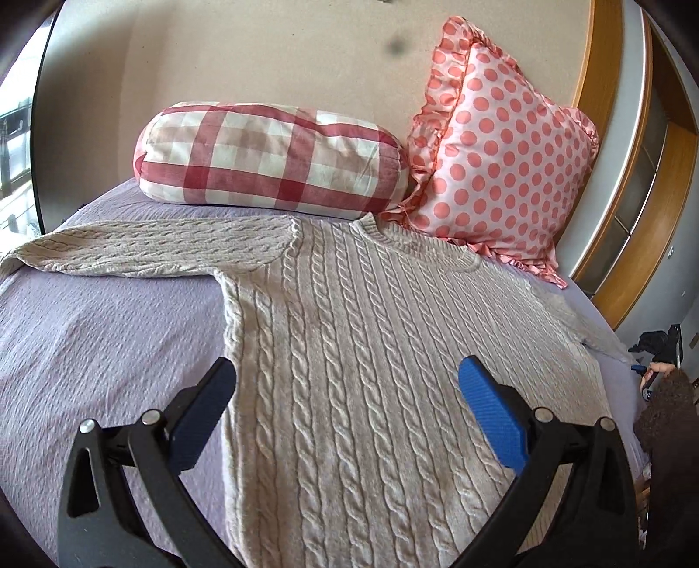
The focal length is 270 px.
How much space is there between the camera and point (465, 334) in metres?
0.25

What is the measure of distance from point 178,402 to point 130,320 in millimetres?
146

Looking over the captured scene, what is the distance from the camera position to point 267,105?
30.5cm

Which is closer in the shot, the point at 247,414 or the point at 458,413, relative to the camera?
the point at 247,414

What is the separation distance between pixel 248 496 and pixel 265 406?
0.06 metres

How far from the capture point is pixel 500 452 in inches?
2.45

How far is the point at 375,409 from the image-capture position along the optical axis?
0.538 feet

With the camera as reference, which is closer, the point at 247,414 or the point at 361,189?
the point at 247,414

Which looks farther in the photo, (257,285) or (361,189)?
(361,189)

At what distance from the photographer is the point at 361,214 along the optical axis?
377mm

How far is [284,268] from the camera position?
0.828 feet

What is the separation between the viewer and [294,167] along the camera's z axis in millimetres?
306

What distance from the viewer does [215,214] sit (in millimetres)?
304

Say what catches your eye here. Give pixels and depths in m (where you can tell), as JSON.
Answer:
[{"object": "pink polka-dot pillow", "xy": [503, 149], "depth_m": 0.341}, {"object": "beige cable-knit sweater", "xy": [371, 350]}, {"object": "red checked bolster", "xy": [271, 157], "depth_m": 0.294}, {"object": "lilac bed", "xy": [88, 350]}]

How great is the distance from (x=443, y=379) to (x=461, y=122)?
0.38m

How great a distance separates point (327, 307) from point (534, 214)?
0.45 m

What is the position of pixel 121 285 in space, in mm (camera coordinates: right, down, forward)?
(-209, -1, 177)

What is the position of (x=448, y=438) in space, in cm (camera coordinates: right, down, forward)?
(6.9, 10.5, 15.5)
